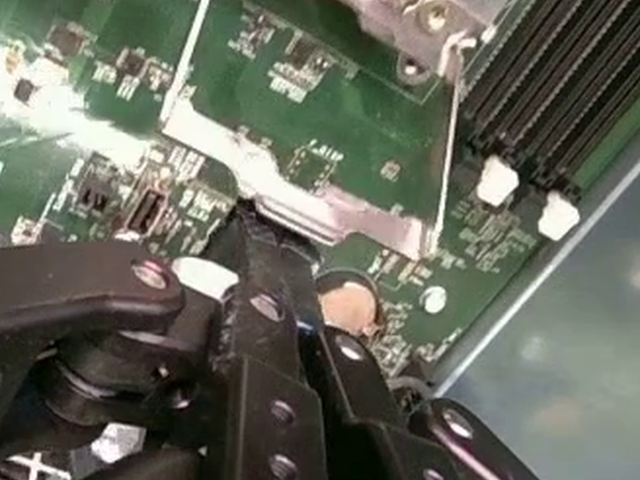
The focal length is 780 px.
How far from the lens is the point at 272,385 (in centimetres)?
9.6

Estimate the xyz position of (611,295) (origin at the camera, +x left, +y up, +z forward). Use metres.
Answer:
(-0.071, -0.014, 0.203)

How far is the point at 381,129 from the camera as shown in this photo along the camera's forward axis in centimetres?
20.5

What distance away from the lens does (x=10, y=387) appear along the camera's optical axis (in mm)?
93

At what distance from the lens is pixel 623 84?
206 millimetres

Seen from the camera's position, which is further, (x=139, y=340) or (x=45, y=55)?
(x=45, y=55)

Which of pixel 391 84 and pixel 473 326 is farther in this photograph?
pixel 473 326

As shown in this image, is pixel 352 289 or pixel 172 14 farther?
pixel 352 289

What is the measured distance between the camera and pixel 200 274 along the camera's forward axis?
0.139m

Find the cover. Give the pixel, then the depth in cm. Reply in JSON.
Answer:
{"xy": [258, 172], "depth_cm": 18.7}

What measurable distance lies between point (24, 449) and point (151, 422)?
1.9 cm

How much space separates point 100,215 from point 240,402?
0.126 m

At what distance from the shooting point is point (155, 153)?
0.644ft

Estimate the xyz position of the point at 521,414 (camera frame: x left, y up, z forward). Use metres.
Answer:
(-0.052, -0.046, 0.209)

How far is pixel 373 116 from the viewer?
20.3 cm

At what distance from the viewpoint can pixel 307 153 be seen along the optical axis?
204 mm

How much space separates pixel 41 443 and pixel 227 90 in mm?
113

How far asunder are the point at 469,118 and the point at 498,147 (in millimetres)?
11
